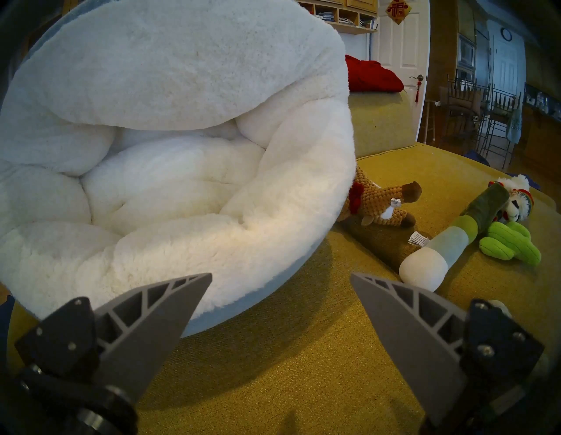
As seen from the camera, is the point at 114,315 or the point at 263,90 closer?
the point at 114,315

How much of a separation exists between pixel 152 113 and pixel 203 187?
4.74 inches

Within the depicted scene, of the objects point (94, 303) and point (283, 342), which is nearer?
point (94, 303)

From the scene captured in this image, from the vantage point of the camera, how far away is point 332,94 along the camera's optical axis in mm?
289

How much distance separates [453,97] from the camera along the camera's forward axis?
2316 millimetres

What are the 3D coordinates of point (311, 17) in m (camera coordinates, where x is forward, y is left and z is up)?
(0.215, -0.037, 0.238)

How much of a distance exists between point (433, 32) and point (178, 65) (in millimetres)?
3922

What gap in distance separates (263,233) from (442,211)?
1.229 feet

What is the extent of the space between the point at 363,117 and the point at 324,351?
25.96 inches

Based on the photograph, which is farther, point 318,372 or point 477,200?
point 477,200

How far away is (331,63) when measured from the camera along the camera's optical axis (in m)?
0.268

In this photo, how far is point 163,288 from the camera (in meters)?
0.084

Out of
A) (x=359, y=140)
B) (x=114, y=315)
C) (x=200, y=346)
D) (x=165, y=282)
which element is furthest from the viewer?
(x=359, y=140)

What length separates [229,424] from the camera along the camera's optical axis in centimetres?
14.6

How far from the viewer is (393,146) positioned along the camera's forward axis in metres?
0.693

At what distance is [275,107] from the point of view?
12.19 inches

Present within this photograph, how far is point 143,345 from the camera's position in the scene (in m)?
0.062

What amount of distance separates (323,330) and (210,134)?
0.341 m

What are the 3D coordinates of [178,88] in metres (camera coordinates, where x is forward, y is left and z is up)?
(0.202, 0.105, 0.134)

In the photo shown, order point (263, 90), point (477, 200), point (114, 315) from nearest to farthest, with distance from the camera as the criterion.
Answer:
point (114, 315) → point (263, 90) → point (477, 200)

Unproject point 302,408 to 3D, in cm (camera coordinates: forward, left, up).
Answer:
(15.6, -1.9, -15.9)

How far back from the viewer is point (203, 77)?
205 mm

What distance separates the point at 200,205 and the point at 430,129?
3.570 meters
